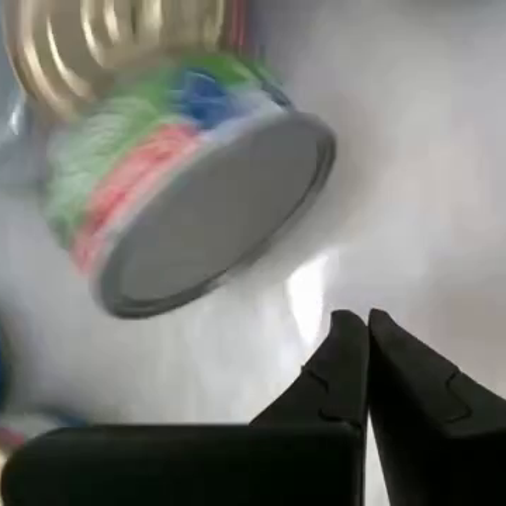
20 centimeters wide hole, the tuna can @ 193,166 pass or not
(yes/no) yes
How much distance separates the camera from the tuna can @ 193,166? approximately 10.8 centimeters
